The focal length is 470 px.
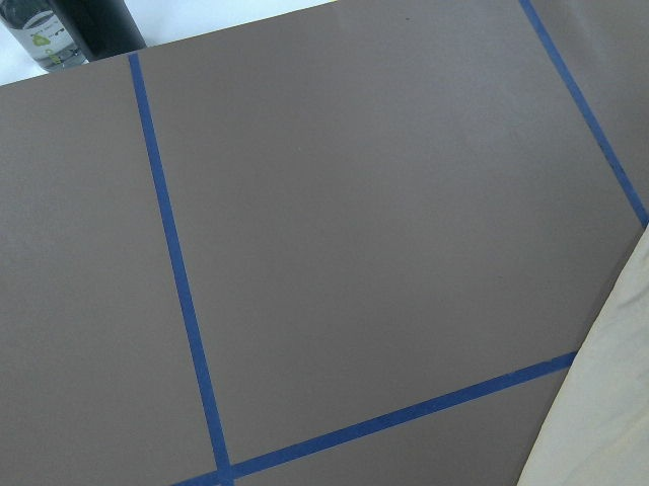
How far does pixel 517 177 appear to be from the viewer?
0.43 meters

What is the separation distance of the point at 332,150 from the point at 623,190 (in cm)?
26.5

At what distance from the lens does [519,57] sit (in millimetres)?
466

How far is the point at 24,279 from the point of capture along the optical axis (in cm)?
40.0

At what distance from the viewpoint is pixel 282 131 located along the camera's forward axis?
442 millimetres

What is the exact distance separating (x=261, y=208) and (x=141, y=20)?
0.37 metres

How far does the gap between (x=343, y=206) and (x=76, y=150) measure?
0.829ft

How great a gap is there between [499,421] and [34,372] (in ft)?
1.21

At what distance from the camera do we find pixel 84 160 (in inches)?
17.06

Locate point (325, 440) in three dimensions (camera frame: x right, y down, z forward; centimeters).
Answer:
(0.0, 14.9, 36.1)

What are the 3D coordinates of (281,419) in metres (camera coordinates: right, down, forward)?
(-0.034, 0.135, 0.366)

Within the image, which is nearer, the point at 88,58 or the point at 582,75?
the point at 582,75

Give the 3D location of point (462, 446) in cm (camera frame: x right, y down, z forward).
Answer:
(10.5, 15.3, 36.0)

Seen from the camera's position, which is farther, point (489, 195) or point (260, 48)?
point (260, 48)

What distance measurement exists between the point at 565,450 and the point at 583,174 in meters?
0.24

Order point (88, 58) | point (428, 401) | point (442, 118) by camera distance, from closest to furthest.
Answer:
point (428, 401) < point (442, 118) < point (88, 58)

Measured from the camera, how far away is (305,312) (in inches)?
15.38

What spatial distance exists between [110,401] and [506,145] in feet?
1.33

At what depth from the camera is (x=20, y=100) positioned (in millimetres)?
453

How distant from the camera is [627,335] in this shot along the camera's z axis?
382 mm

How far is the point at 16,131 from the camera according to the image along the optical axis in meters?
0.44

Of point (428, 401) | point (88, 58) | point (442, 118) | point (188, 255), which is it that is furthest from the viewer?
point (88, 58)

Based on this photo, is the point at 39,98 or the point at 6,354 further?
the point at 39,98
